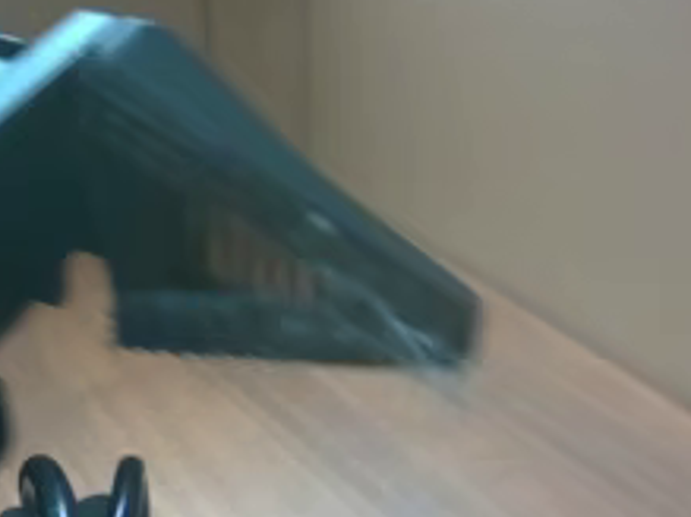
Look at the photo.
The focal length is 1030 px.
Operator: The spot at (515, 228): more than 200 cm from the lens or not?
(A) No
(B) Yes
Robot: A
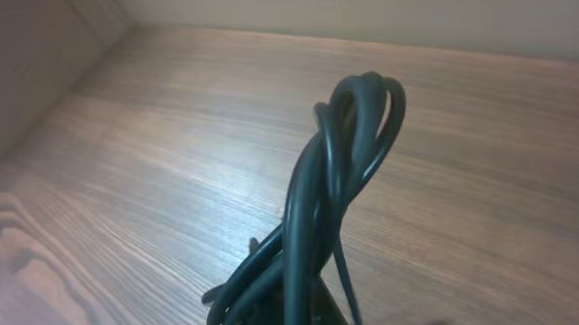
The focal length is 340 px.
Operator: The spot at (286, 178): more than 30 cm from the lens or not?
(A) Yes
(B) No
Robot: A
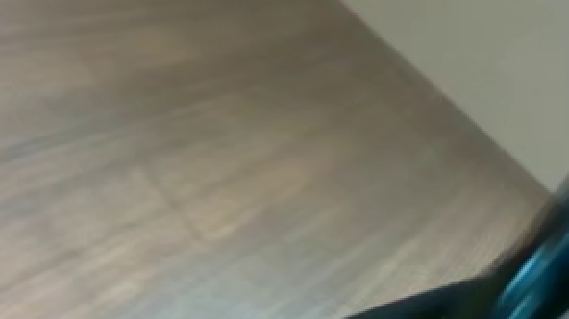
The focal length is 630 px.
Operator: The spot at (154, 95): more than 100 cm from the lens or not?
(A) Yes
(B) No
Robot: B
